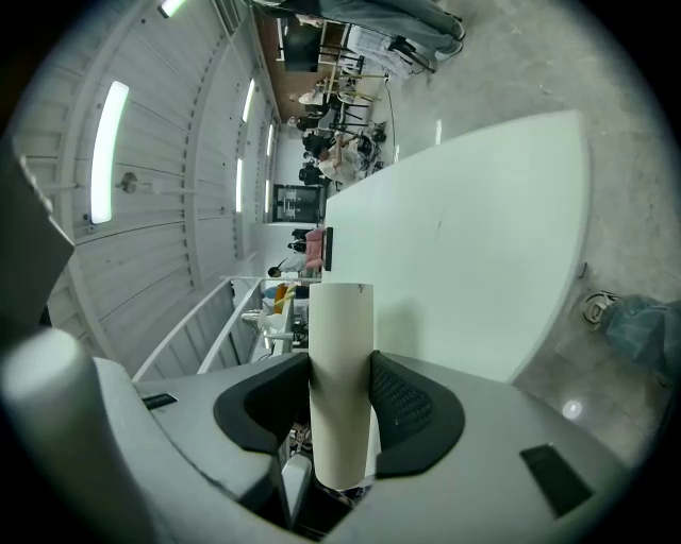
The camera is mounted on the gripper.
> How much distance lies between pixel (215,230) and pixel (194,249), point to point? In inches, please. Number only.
39.1
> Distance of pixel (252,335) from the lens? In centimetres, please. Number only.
150.0
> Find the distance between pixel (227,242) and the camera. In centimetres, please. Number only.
337.8
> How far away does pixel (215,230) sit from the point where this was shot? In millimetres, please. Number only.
2804
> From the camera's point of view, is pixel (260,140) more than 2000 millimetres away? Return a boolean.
true
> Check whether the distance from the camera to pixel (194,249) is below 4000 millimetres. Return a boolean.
true
